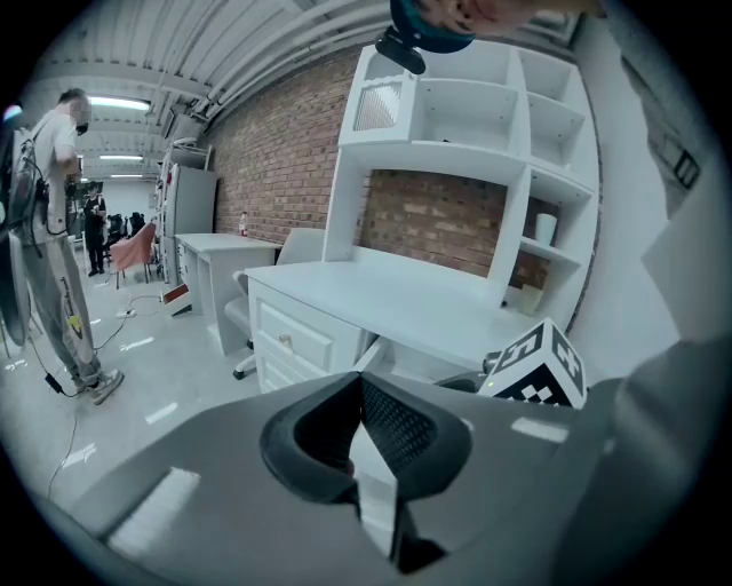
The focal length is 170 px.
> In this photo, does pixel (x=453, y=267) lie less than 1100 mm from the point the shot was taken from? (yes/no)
yes
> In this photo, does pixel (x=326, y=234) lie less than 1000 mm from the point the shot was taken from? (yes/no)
yes
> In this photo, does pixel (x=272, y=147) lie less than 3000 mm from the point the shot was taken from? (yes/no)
yes
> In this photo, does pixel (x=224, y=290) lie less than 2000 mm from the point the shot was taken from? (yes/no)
yes
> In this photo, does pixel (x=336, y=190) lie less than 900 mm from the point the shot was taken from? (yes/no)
yes
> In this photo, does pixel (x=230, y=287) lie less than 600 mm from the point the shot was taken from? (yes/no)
no
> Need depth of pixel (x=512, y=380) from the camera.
94 mm
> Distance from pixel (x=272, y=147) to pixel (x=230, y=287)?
1260 mm
